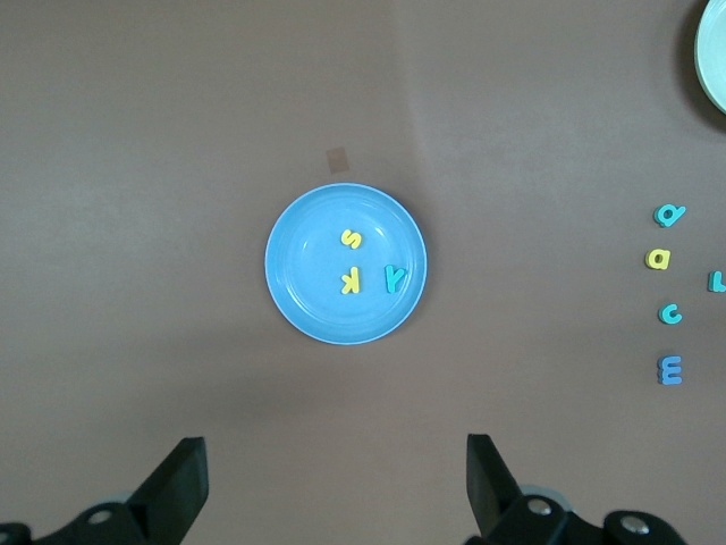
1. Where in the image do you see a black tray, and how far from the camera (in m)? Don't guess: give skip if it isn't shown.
skip
2. Lateral shift needed to align the end effector with the blue plate at 318,307? Roughly is fine. Don't guess: give skip if it isn't shown.
Left 0.05 metres
